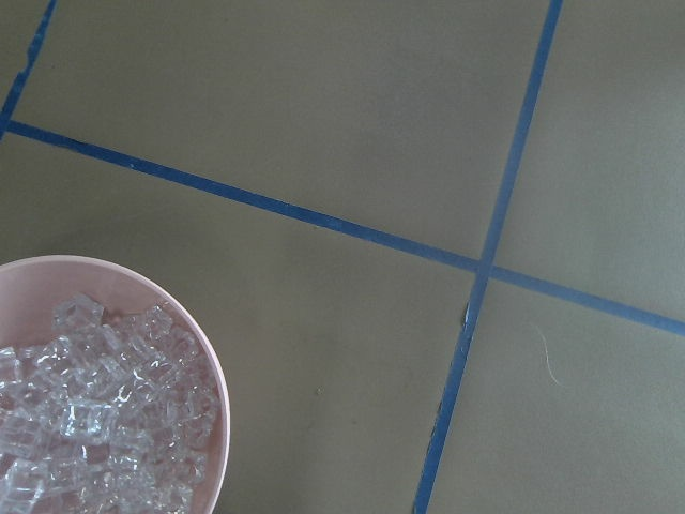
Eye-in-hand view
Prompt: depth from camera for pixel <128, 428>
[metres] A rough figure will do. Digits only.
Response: 0.32

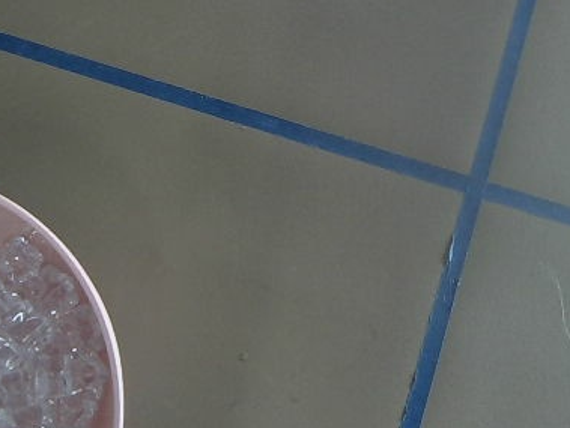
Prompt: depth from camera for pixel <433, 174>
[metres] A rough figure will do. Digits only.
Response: 0.39

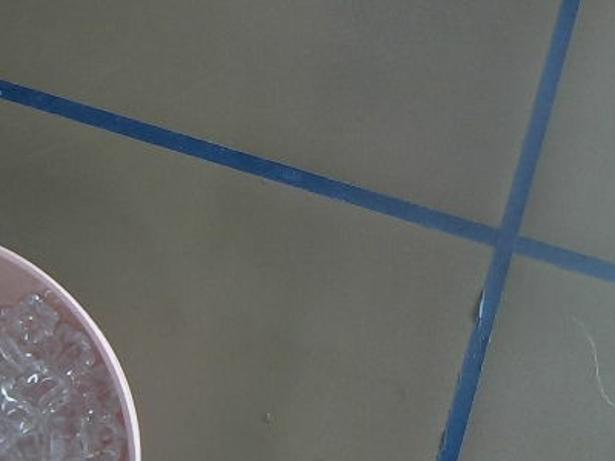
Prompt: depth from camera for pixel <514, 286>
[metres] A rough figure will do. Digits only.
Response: 0.38

